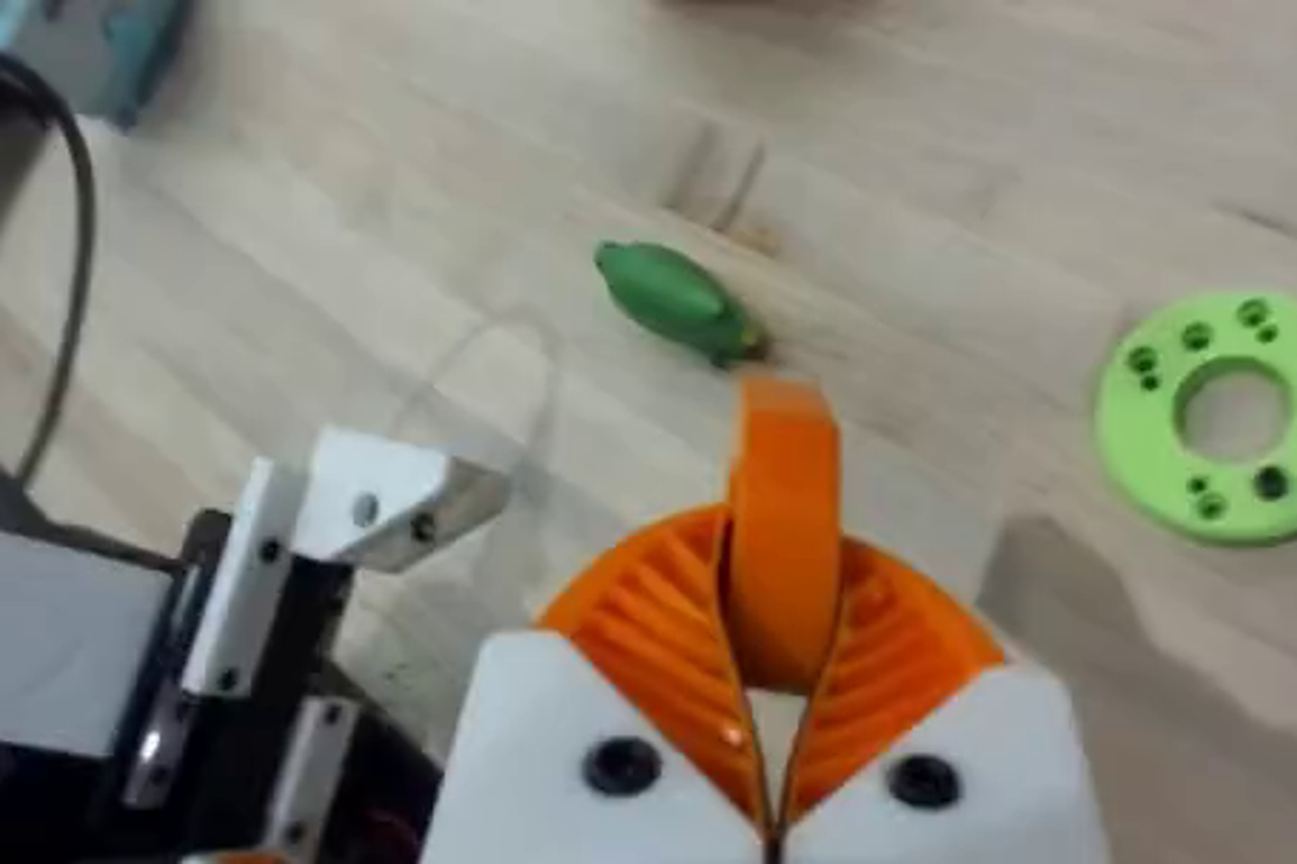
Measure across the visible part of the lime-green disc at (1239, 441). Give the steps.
Actual span ≈ 8.5 cm
Endpoints: (1239, 295), (1239, 543)
Span in pixels = 543 - 295 = 248 px
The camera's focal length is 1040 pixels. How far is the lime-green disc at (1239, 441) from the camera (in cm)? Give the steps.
Depth = focal length · actual span / span in pixels = 1040 · 8.5 / 248 = 35.6 cm
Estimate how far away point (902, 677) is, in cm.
16.4
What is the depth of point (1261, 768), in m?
0.34
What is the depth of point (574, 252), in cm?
52.3
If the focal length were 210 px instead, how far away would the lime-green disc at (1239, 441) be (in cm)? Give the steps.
Depth = focal length · actual span / span in pixels = 210 · 8.5 / 248 = 7.2 cm
